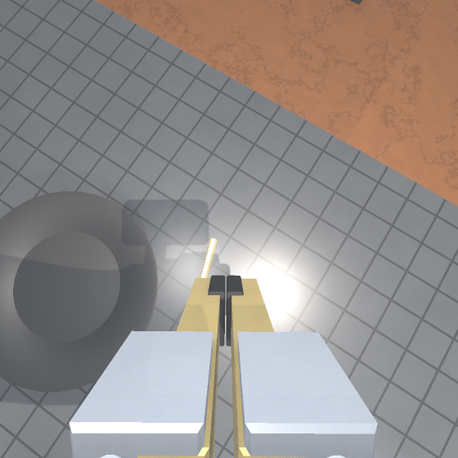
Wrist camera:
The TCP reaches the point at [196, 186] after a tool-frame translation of 0.035 m left, 0.061 m up and 0.176 m forward.
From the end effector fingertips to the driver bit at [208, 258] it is 0.147 m.
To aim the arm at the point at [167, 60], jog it 0.076 m left and 0.223 m up.
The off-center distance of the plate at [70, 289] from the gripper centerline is 0.172 m left.
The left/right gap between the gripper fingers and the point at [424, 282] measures 0.217 m right.
